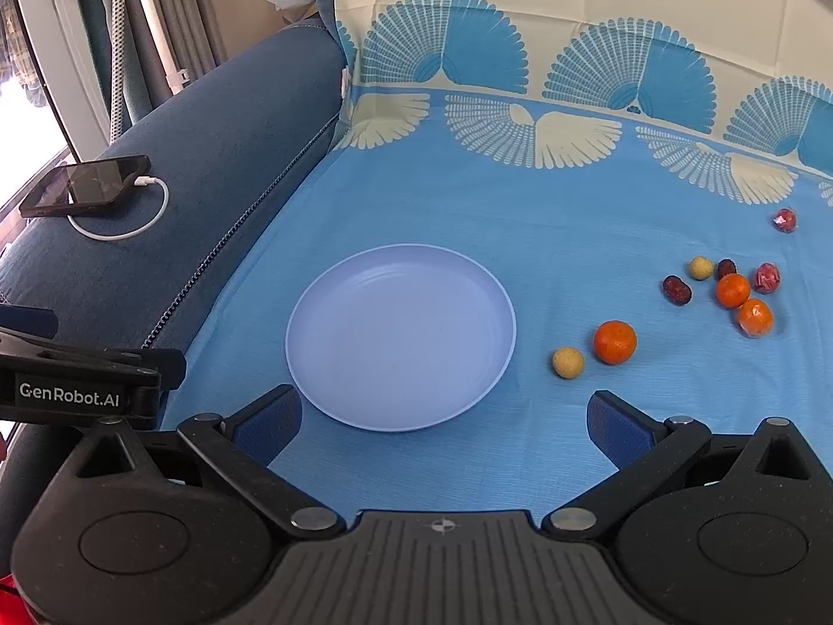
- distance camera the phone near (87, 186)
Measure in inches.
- 12in
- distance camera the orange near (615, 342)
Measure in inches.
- 14in
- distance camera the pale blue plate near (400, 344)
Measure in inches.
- 15in
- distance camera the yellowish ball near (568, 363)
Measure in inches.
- 14in
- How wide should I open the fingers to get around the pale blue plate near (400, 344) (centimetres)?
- 20cm
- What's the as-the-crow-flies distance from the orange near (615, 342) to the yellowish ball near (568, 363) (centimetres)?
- 5cm
